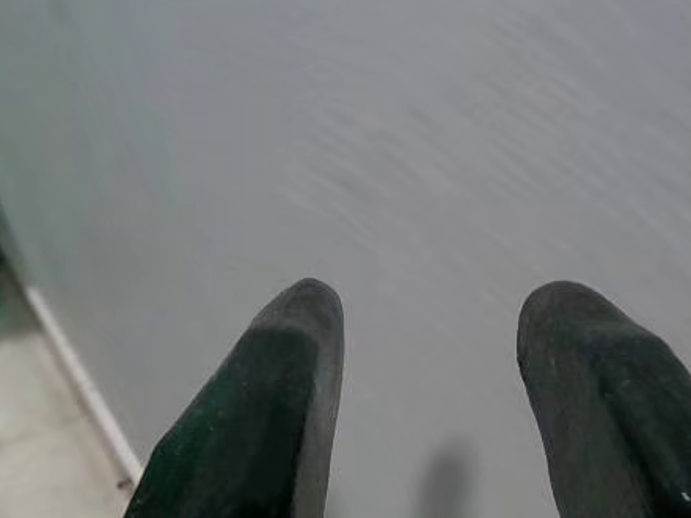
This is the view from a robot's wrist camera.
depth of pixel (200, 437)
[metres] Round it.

Pixel (200, 437) sits about 0.06 metres away.

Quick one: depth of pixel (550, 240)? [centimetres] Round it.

Pixel (550, 240) sits about 18 centimetres away.

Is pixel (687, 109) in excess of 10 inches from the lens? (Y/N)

N.

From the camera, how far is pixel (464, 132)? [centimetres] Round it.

It's roughly 19 centimetres from the lens.

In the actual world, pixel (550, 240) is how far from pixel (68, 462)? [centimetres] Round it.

approx 95 centimetres

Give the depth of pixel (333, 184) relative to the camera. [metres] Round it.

Depth: 0.25 metres.

